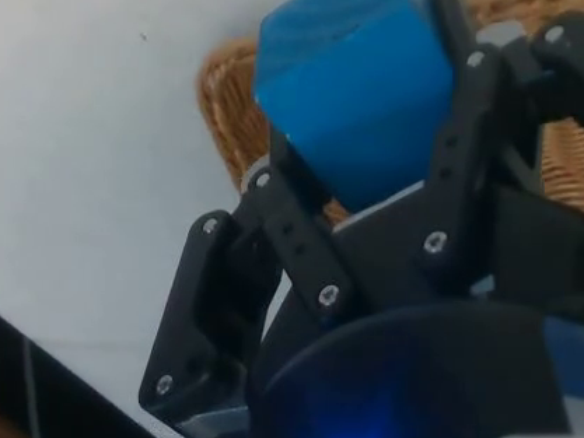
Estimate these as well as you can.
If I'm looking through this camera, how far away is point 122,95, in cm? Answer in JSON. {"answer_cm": 52.1}
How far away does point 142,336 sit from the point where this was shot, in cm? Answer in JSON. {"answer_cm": 71.9}
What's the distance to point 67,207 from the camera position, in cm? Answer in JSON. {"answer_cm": 60.6}
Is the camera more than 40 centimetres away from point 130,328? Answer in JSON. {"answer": true}
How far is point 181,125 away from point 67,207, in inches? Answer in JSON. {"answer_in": 5.0}
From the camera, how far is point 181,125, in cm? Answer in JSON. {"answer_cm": 53.3}
